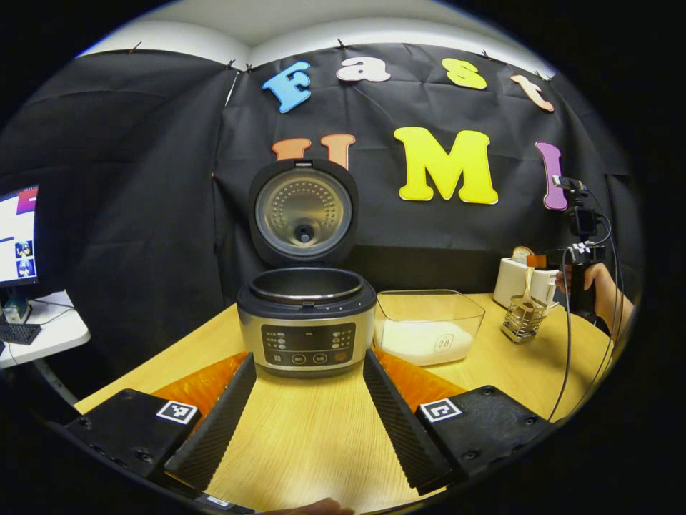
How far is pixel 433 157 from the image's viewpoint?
0.62 meters

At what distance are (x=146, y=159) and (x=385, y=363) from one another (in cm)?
97.4

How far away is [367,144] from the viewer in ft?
2.23

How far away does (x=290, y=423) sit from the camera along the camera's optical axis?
18.9 cm

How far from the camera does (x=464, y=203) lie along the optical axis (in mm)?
629

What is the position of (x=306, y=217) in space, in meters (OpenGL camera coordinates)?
(-0.072, 0.091, -0.438)

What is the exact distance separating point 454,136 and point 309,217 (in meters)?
0.59

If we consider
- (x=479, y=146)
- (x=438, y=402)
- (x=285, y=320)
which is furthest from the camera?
(x=479, y=146)

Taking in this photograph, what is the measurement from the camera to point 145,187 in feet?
1.79

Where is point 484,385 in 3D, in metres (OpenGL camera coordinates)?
(0.227, -0.217, -0.242)

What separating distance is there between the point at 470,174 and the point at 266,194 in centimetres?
61.0

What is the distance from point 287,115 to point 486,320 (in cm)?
105.2

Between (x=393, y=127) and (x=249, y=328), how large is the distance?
0.77 metres

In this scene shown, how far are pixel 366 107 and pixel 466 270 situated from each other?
28.76 inches

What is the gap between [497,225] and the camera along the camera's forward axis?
1.986 feet

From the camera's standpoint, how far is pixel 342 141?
0.70 metres

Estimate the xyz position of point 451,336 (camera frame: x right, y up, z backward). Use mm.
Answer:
(170, -135, -301)

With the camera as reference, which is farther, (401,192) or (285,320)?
(401,192)

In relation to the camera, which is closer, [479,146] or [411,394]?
[411,394]

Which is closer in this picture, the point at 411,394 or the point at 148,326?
the point at 411,394

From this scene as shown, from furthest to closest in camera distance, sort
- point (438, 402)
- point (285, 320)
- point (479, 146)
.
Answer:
point (479, 146)
point (285, 320)
point (438, 402)

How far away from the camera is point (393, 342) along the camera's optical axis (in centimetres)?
31.7

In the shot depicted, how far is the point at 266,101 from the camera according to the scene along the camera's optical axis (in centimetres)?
72.8
